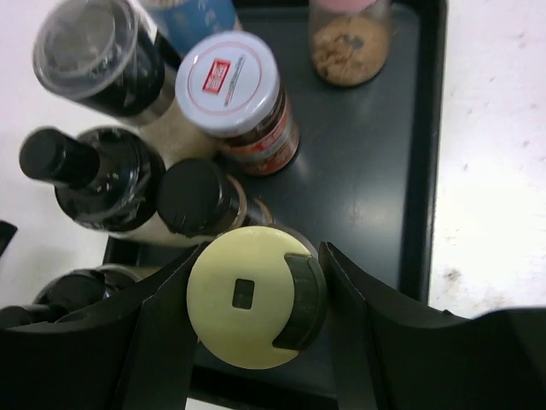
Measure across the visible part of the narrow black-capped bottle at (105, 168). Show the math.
Physical size ≈ 5.4 cm
Edges: (97, 229), (111, 128)
Size in pixels = √((111 - 97)² + (229 - 128)²) = 102 px
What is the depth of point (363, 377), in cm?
7.9
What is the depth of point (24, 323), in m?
0.14
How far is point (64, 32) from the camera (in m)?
0.17
